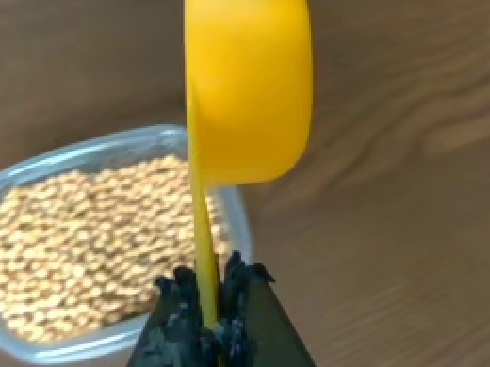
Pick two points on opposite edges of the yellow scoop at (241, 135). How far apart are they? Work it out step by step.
True size ≈ 2.3 cm
Endpoints: (189, 135), (308, 135)
Apparent size = 308 - 189 = 119 px
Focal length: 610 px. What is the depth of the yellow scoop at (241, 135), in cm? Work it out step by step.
Depth = focal length * true size / apparent size = 610 * 2.3 / 119 = 11.8 cm
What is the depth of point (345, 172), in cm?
45.1
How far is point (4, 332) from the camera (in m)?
0.337
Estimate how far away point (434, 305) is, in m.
0.414
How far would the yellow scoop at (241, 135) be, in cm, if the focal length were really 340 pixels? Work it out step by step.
Depth = focal length * true size / apparent size = 340 * 2.3 / 119 = 6.6 cm
